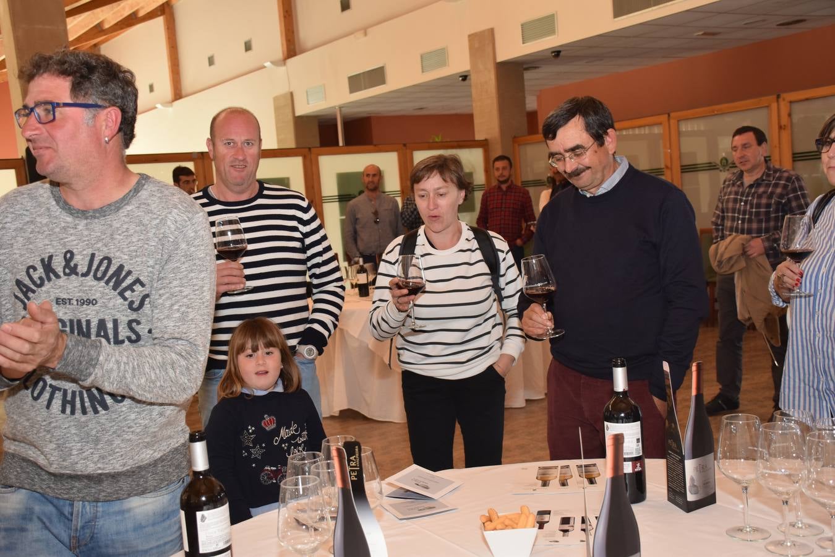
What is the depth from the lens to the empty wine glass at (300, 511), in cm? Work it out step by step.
Opposite edges: (303, 475), (303, 556)
Actual span parallel to the image plane: about 15.4 cm
Apparent span = 556 - 475 = 81 px
Focal length: about 760 px
Depth = focal length * actual span / apparent span = 760 * 15.4 / 81 = 144.5 cm
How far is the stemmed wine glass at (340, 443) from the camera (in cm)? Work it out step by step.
Opposite edges: (324, 458), (354, 436)
Actual span parallel to the image plane: about 7.8 cm
Apparent span = sqrt((354 - 324)^2 + (458 - 436)^2) = 37 px
Depth = focal length * actual span / apparent span = 760 * 7.8 / 37 = 160.2 cm
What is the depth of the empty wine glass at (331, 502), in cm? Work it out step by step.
Opposite edges: (316, 462), (331, 553)
Actual span parallel to the image plane: about 18.2 cm
Apparent span = sqrt((331 - 316)^2 + (553 - 462)^2) = 92 px
Depth = focal length * actual span / apparent span = 760 * 18.2 / 92 = 150.3 cm
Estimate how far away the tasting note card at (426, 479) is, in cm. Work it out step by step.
Opposite edges: (383, 482), (459, 483)
Actual span parallel to the image plane: about 20.4 cm
Apparent span = sqrt((459 - 383)^2 + (483 - 482)^2) = 76 px
Depth = focal length * actual span / apparent span = 760 * 20.4 / 76 = 204.0 cm
